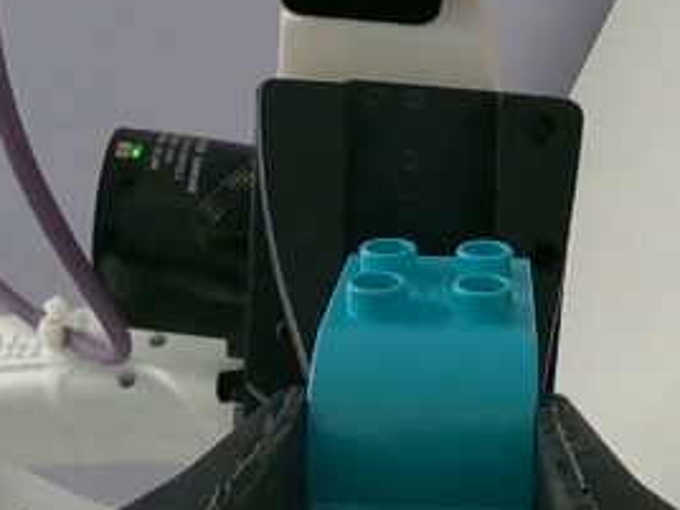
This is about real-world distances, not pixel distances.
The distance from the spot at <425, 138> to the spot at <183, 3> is 57.9 cm.
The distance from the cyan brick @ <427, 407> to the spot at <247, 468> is 3.8 cm.
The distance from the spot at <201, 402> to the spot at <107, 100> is 45.1 cm.
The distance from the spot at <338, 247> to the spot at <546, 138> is 5.9 cm.
